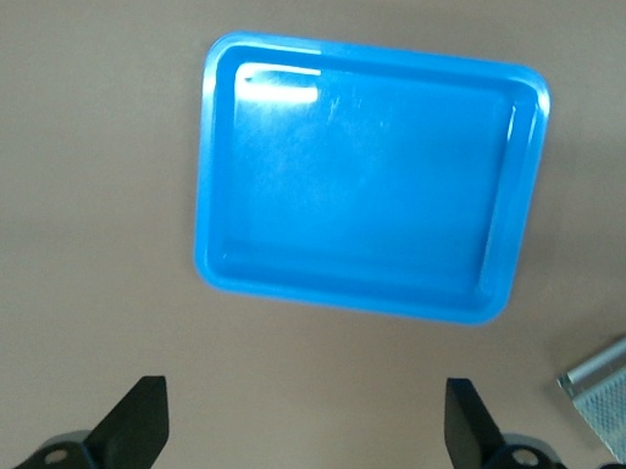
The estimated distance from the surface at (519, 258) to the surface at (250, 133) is 0.319 metres.
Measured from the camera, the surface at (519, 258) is 0.505 metres away.
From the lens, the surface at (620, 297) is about 0.506 metres away.
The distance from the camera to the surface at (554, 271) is 0.505 metres.
